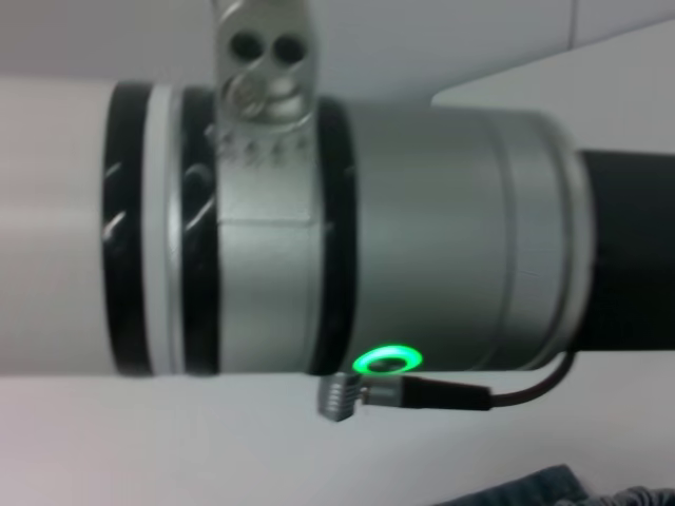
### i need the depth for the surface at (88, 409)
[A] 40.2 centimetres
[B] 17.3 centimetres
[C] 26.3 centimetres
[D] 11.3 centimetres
[A]

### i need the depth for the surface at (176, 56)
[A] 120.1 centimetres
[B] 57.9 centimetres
[B]

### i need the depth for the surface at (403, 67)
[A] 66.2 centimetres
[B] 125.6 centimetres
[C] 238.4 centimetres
[A]

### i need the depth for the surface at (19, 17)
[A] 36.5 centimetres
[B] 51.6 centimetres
[B]

